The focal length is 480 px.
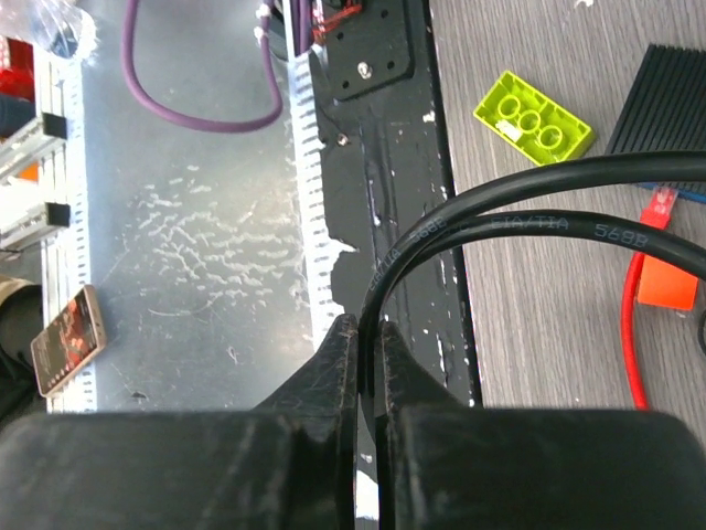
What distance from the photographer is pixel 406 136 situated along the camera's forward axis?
1.116 feet

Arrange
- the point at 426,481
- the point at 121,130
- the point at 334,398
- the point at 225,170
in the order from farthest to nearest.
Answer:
the point at 121,130 > the point at 225,170 > the point at 334,398 > the point at 426,481

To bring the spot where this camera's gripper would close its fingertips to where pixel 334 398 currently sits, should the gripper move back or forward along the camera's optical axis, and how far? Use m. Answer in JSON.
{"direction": "back", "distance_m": 0.065}

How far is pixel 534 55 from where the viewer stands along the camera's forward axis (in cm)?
29.1

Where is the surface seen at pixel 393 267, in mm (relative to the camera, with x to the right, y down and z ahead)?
(10, 1, 115)

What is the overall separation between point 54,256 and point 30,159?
151mm

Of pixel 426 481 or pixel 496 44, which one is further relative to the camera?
pixel 496 44

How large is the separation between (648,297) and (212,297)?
35.7 cm

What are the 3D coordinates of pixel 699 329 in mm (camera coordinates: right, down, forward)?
(178, 33, 233)

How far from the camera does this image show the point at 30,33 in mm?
567

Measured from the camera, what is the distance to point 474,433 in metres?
0.033

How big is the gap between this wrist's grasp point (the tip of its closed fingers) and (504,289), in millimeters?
172

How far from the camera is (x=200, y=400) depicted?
456 mm

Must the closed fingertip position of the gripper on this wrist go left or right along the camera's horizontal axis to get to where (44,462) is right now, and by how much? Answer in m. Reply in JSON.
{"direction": "left", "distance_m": 0.026}

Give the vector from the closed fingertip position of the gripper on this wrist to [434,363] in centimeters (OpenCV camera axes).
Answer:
(5.0, 4.7, 17.2)

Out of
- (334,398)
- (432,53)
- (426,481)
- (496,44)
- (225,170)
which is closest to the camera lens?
(426,481)

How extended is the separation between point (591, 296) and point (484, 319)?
66mm

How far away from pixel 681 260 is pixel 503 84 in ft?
0.699

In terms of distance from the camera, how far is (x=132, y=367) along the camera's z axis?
0.523 meters

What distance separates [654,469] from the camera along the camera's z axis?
31 mm

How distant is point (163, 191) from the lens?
1.658ft

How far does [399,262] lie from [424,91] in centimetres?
25.4

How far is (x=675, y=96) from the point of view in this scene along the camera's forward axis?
22.4 centimetres

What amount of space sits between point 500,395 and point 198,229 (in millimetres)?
320

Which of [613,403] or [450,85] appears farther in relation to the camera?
[450,85]

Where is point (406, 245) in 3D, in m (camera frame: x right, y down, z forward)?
(0.013, -0.004, 0.111)

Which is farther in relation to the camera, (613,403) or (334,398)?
(613,403)
